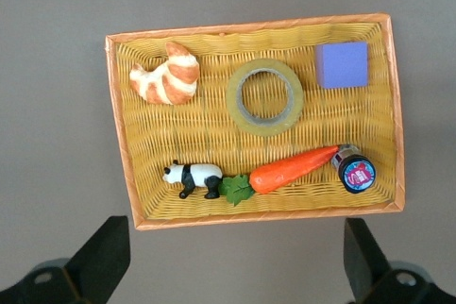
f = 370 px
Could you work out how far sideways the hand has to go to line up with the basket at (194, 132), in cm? 9.2 cm to the left.
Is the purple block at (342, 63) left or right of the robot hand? Right.
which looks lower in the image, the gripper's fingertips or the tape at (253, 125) The gripper's fingertips.
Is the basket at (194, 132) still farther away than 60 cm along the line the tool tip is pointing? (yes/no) No.
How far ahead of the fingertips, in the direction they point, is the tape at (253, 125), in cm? 36.4 cm.
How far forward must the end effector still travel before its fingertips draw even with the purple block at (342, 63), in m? 0.345 m.
